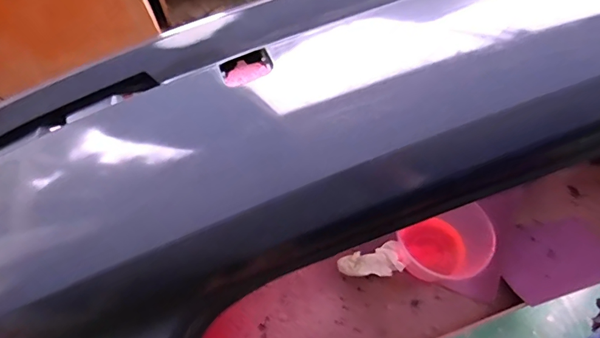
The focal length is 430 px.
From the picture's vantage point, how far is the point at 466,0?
464 mm

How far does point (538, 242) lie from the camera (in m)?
0.570

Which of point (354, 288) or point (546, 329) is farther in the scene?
point (546, 329)

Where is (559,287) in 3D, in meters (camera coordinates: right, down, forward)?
(0.311, 0.142, 0.517)

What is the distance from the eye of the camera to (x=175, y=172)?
63.6 centimetres

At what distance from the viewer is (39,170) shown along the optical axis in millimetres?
871

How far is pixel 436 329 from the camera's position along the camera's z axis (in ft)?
1.720

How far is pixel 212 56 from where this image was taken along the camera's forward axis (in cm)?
47.1

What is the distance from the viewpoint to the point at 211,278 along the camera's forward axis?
400 millimetres

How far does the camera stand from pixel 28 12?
4.041 ft

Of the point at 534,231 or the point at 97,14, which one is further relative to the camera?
the point at 97,14

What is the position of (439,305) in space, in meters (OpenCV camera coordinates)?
(0.174, 0.170, 0.538)

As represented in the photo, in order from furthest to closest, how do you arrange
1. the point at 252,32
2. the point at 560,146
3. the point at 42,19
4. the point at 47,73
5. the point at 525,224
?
1. the point at 47,73
2. the point at 42,19
3. the point at 525,224
4. the point at 252,32
5. the point at 560,146

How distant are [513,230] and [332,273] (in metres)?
0.254

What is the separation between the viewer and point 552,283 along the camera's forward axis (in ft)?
1.716

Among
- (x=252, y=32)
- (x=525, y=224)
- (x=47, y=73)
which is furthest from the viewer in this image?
(x=47, y=73)

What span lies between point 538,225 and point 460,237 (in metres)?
0.120

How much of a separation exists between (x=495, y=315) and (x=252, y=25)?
43.9 centimetres

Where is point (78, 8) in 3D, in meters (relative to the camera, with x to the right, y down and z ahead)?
(-0.663, -0.481, 1.292)

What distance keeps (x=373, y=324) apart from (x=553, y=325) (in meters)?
1.079

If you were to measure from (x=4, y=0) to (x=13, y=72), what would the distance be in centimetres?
25.9

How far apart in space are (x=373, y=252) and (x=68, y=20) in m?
1.225

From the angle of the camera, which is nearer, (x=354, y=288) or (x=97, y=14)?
(x=354, y=288)
